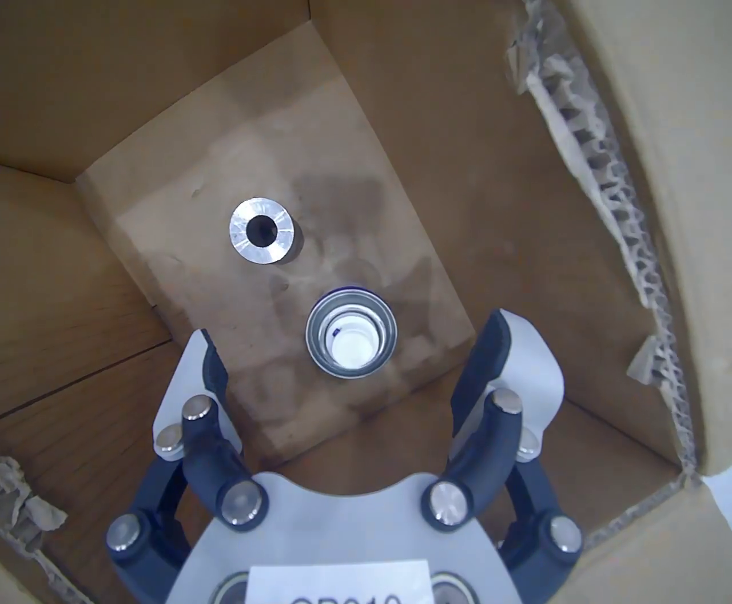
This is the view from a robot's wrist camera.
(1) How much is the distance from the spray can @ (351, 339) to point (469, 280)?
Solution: 11.0 centimetres
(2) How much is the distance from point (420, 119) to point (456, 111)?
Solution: 3.3 centimetres
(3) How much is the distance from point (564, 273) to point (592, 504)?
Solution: 8.6 centimetres
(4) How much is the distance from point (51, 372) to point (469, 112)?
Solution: 21.9 centimetres
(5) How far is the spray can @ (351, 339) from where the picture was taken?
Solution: 11.3 centimetres
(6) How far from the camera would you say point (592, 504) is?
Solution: 9.7 centimetres
